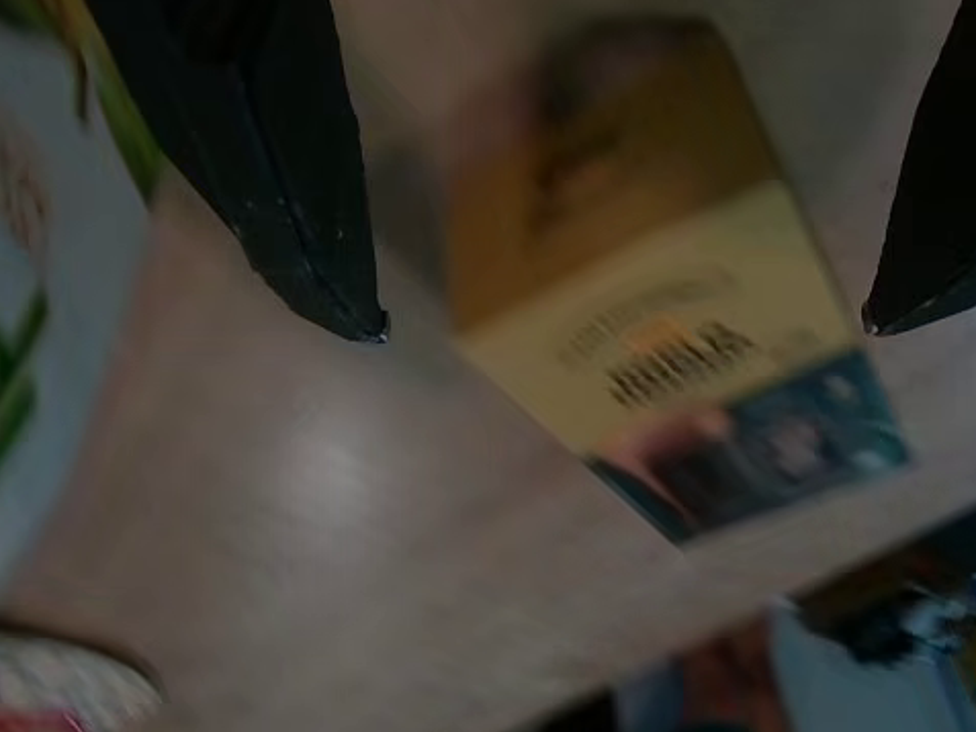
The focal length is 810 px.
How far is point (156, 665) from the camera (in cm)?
48.8
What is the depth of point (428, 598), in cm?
45.4
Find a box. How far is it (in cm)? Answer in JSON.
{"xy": [641, 287], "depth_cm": 18.7}
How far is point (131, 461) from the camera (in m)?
0.329
